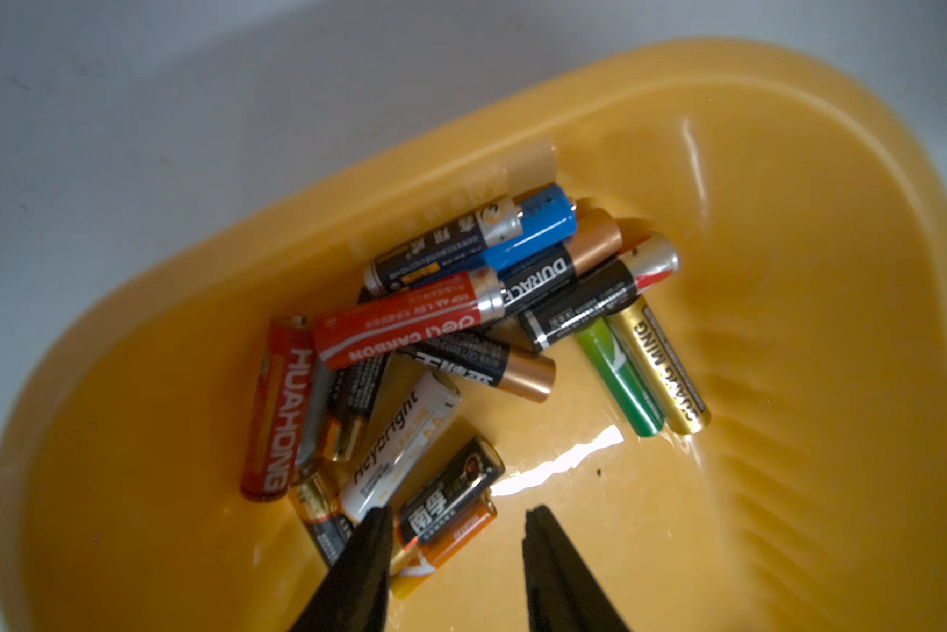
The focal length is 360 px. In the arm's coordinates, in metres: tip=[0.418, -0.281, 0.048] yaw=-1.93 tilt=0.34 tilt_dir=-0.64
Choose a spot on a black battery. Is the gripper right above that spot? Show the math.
Black battery: pixel (453, 486)
Spot straight below the gripper: (457, 485)
Error right in the image: about -0.002 m
Error up in the image: about -0.001 m
Image right, in the arm's axes = (cos(yaw), sin(yaw)) = (cos(-1.93), sin(-1.93)) = (-0.352, -0.936)
Image up, in the arm's axes = (-sin(yaw), cos(yaw)) = (0.936, -0.352)
Move = error right * image right + error up * image up = -0.002 * (-0.352, -0.936) + (-0.001) * (0.936, -0.352) = (0.000, 0.002) m
New position = tip + move = (0.418, -0.281) + (0.000, 0.002) = (0.418, -0.279) m
Length of the move = sqrt(0.000^2 + 0.002^2) = 0.002 m
Lined up (within 0.02 m)? 0.002 < 0.02, so yes
